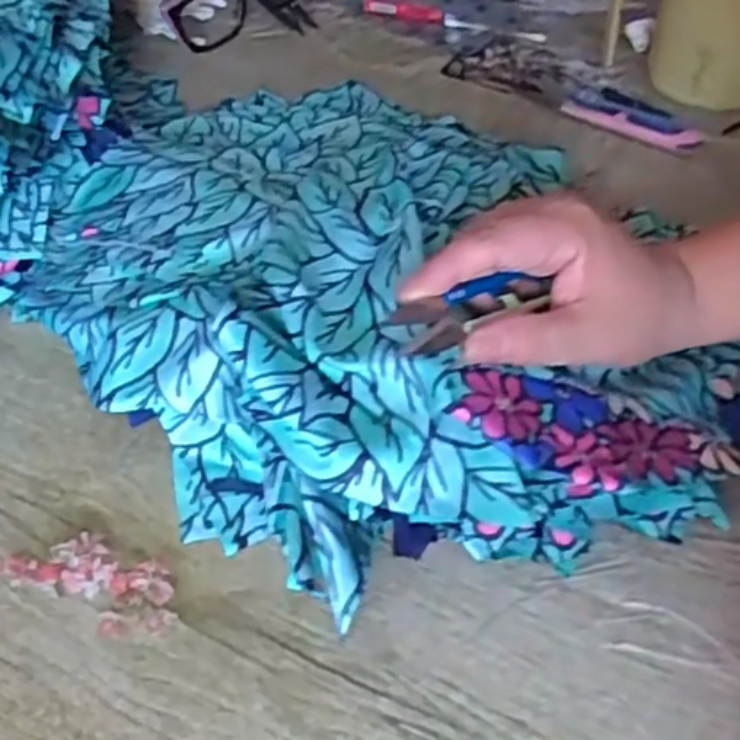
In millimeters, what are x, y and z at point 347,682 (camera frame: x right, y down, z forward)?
(-10, 112, 347)

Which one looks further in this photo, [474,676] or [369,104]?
[369,104]

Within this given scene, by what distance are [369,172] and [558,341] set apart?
144 mm

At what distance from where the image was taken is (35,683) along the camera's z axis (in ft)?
1.11

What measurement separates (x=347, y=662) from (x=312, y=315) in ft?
0.44

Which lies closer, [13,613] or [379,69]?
[13,613]

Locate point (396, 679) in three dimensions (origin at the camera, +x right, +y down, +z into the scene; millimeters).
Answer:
(8, 111, 349)

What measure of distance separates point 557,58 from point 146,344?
1.225 feet

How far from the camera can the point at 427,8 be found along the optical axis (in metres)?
0.65

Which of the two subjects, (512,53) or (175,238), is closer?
(175,238)

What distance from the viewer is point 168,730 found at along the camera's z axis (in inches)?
13.10

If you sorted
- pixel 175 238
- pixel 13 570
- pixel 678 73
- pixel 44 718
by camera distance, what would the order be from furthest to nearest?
1. pixel 678 73
2. pixel 175 238
3. pixel 13 570
4. pixel 44 718

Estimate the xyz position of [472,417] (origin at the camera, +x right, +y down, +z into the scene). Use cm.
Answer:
(3.8, 1.7, 35.9)

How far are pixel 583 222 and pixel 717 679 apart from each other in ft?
0.56

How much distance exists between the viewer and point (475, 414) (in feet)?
1.18

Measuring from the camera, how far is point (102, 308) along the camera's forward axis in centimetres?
40.8

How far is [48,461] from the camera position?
0.40 m

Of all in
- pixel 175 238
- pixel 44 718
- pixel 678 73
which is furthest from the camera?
pixel 678 73

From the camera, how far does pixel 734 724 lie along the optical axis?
348mm

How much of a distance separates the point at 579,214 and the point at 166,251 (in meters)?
0.18

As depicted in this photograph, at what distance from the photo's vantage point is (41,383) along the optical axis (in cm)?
42.3

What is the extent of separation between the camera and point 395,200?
16.75 inches

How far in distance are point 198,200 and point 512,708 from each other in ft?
0.86
